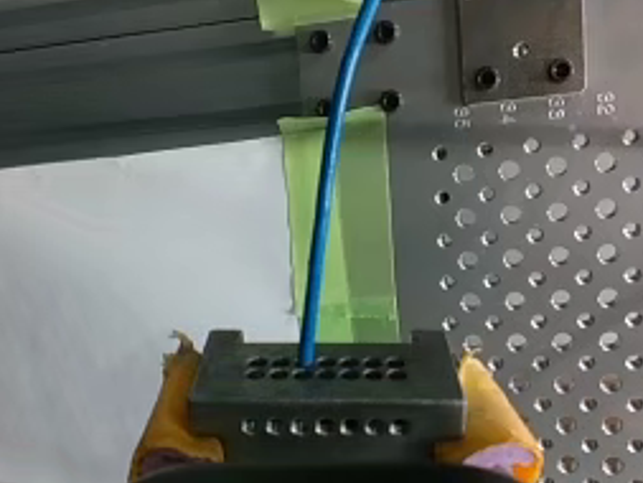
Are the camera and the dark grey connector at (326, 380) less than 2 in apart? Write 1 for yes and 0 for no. 0
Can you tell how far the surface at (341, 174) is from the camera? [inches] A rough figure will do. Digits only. 14
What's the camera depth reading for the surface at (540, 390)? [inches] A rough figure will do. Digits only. 14
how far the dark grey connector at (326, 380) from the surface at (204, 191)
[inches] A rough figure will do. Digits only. 11
